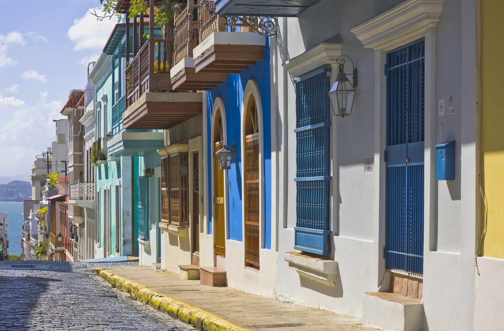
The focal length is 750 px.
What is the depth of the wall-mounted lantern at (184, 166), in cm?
1671.9
